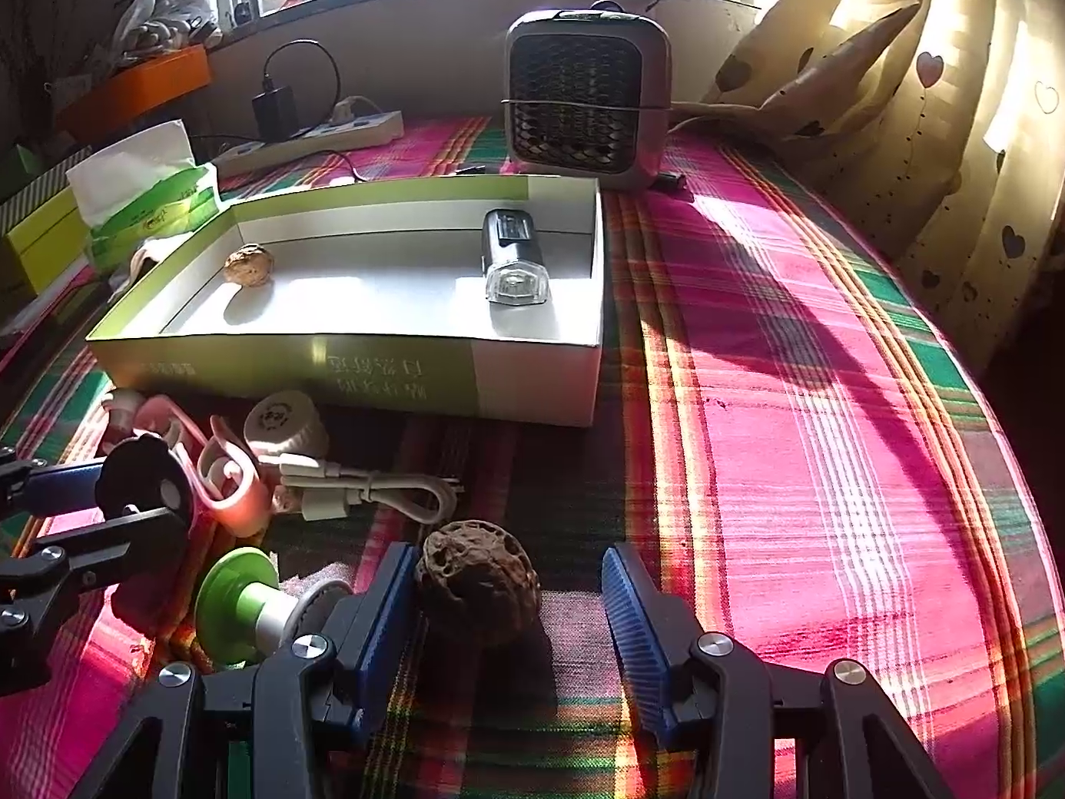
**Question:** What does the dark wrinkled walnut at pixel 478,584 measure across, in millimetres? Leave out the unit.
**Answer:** 28

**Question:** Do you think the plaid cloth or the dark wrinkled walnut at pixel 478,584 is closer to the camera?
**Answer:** dark wrinkled walnut

